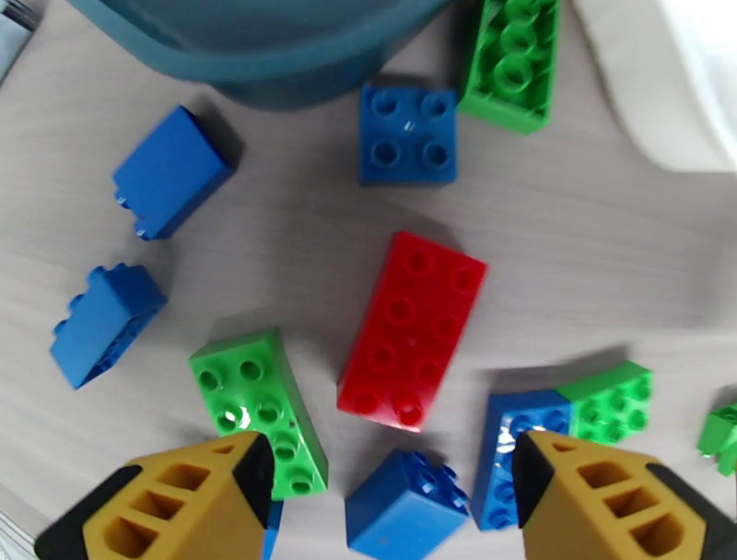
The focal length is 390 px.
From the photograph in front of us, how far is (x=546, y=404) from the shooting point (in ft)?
0.45

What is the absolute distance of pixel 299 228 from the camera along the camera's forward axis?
0.14 meters

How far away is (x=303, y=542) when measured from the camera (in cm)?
14.6

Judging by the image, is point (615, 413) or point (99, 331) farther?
point (615, 413)

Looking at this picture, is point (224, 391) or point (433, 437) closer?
point (224, 391)

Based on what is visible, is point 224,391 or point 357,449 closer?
point 224,391

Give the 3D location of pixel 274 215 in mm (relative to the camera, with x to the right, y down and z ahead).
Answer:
(-37, -20, 133)

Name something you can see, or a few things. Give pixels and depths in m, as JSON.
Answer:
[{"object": "red brick", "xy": [412, 331], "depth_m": 0.121}, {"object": "blue brick", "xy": [406, 507], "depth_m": 0.115}, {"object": "dark teal tub", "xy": [267, 41], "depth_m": 0.125}]

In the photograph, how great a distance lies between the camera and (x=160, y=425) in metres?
0.13

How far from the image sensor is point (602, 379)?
148 mm

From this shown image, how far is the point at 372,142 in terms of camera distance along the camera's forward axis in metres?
0.12

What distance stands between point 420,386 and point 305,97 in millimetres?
100

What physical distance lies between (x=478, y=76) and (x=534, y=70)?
0.02 metres

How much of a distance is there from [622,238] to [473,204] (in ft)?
0.25

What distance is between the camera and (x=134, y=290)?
11.3cm

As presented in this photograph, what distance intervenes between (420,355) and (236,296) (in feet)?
0.23

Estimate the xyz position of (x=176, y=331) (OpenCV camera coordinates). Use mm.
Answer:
(-78, 22, 132)

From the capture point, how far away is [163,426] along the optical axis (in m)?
0.14
